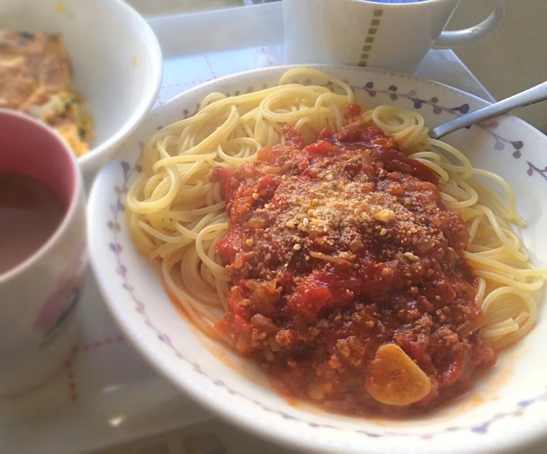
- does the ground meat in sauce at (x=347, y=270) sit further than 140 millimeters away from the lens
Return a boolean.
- true
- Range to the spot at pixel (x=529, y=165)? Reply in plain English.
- 371 millimeters or so.
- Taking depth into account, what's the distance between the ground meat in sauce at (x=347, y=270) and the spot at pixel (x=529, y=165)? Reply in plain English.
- Roughly 112 millimeters in a straight line.
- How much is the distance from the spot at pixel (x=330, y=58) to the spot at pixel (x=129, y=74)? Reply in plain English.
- My estimate is 112 millimeters.
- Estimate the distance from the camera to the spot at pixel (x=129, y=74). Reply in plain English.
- 372 millimeters, roughly.
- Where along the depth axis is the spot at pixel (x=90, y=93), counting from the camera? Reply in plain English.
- 388 millimeters, roughly.
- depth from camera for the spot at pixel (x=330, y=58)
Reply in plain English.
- Estimated at 411 millimeters.
